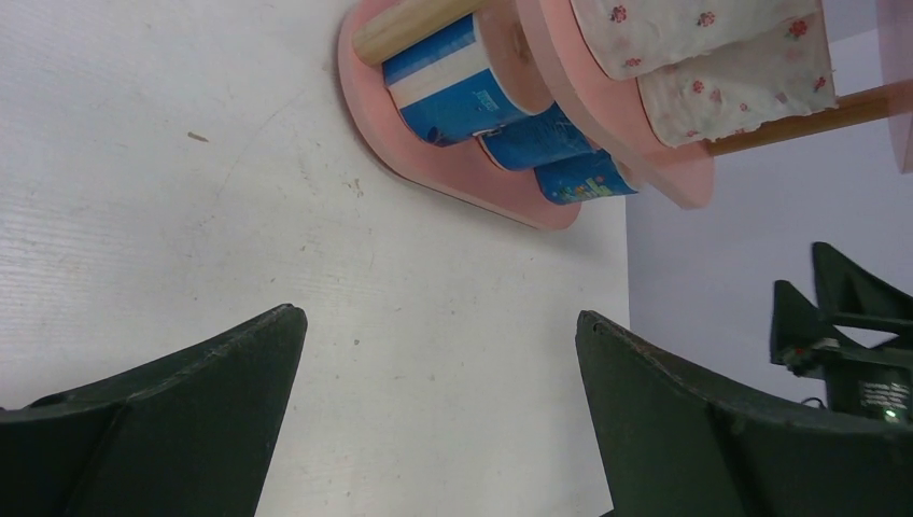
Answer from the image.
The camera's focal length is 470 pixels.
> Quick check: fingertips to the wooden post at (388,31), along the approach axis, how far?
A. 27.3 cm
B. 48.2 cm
A
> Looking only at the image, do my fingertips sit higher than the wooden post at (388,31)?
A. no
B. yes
A
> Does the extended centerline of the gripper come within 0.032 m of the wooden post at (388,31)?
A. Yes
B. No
B
